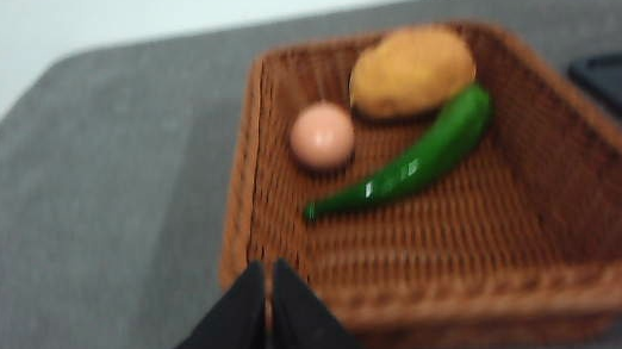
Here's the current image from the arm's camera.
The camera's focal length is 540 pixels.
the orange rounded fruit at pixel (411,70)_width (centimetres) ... 9
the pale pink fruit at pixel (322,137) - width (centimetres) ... 4
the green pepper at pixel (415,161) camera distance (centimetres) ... 32
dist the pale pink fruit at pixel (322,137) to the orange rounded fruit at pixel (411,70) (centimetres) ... 8
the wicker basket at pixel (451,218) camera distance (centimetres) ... 31
